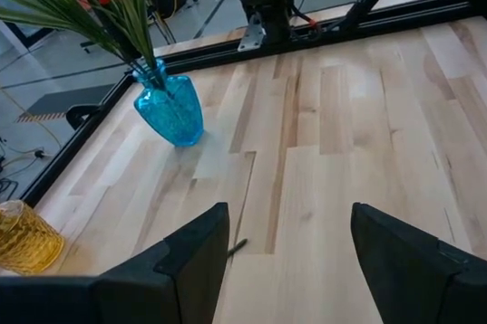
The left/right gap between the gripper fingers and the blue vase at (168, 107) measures 148 mm left.
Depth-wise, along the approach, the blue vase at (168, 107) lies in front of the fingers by 321 mm.
